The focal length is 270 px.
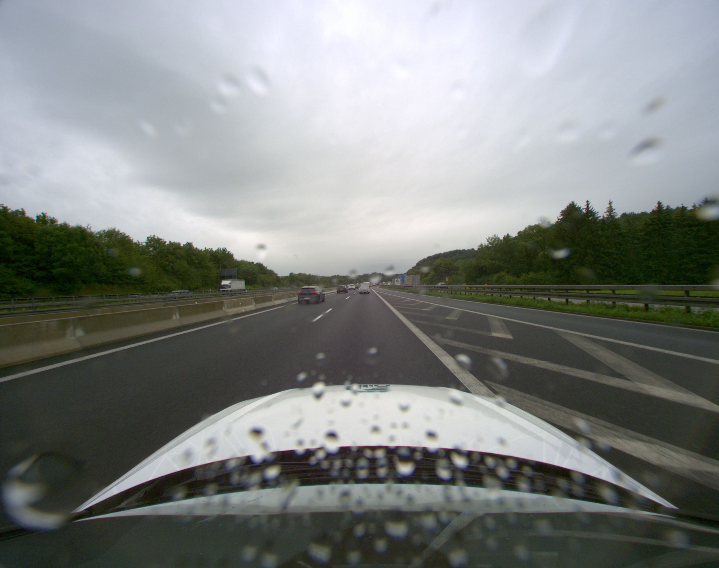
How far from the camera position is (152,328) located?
898 cm

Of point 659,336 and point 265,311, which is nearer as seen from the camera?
point 659,336

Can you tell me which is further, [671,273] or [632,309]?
[671,273]

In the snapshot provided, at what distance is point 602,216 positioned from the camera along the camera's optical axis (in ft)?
186

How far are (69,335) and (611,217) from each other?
7881 cm

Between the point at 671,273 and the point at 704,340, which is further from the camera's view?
the point at 671,273

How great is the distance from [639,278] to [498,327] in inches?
2569

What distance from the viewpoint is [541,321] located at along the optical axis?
10031mm

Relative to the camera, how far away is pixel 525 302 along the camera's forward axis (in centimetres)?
1684

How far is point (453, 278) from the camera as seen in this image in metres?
79.7

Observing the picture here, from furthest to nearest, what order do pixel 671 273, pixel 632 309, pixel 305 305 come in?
1. pixel 671 273
2. pixel 305 305
3. pixel 632 309

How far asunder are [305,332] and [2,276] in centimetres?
4799

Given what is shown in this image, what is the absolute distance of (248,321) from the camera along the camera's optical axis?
11.7 meters

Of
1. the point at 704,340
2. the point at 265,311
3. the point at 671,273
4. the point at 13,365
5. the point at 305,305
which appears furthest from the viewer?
the point at 671,273

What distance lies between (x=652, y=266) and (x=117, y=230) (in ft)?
344

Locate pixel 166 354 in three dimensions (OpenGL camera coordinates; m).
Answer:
(-4.51, -1.63, -6.12)

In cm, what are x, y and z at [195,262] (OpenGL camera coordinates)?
(-4451, 525, -7102)

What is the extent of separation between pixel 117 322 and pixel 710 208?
8172cm

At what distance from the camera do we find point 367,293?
1707 inches

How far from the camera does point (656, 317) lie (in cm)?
961

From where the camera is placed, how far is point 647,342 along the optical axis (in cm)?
656

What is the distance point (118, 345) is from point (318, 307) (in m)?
11.4

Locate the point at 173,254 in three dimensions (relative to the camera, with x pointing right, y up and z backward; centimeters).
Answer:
(-4901, 715, -6908)
